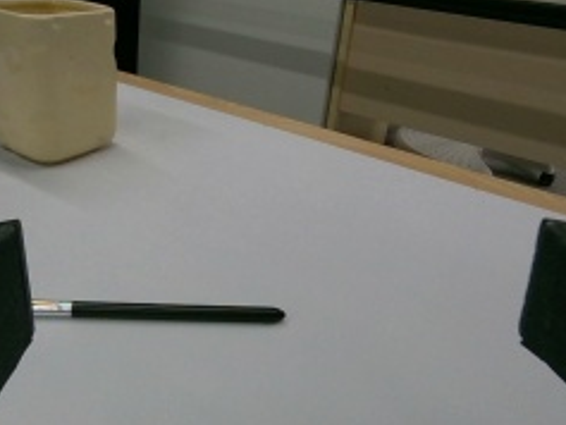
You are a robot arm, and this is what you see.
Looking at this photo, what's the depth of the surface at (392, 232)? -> Around 34.7 cm
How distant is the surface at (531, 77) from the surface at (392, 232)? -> Around 118.2 cm
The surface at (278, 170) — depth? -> Around 41.6 cm
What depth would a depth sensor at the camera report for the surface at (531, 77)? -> Around 134.1 cm
